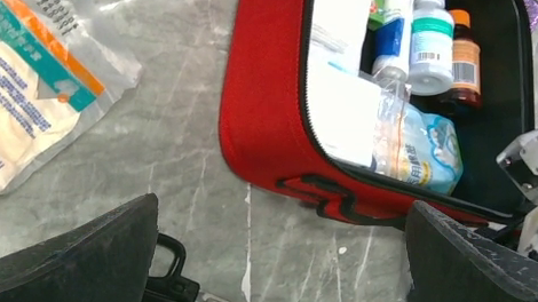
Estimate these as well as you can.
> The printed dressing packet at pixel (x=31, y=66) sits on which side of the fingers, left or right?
left
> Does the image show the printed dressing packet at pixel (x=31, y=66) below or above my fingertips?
above
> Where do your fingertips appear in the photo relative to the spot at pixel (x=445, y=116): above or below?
below
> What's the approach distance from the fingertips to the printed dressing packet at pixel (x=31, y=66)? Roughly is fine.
96 mm
